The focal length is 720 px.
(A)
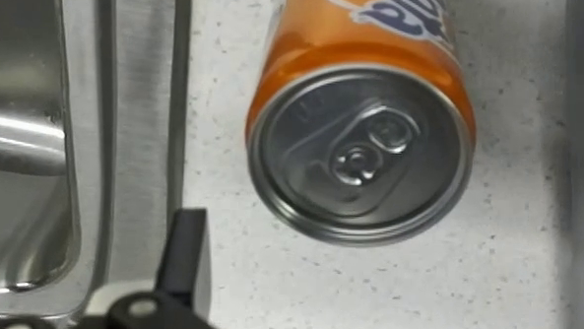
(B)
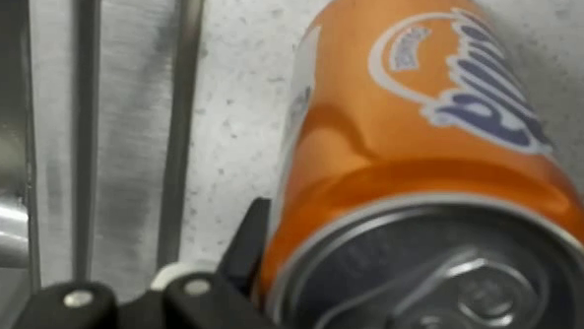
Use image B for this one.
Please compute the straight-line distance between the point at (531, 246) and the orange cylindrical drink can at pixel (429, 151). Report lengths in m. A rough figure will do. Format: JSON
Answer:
{"answer_m": 0.02}
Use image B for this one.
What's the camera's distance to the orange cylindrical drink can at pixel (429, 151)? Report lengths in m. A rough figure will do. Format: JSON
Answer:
{"answer_m": 0.12}
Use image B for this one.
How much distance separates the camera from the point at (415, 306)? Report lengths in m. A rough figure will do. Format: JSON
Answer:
{"answer_m": 0.12}
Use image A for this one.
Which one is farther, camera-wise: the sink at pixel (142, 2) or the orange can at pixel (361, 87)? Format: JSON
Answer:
{"answer": "sink"}
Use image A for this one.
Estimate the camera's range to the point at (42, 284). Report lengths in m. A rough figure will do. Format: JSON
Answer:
{"answer_m": 0.37}
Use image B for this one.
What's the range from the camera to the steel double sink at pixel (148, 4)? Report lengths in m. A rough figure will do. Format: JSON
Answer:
{"answer_m": 0.20}
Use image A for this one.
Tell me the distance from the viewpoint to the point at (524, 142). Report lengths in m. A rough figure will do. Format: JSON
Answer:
{"answer_m": 0.29}
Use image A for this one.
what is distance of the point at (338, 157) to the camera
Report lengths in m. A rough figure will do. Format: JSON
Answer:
{"answer_m": 0.17}
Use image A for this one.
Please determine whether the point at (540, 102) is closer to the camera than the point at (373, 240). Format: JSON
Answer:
{"answer": false}
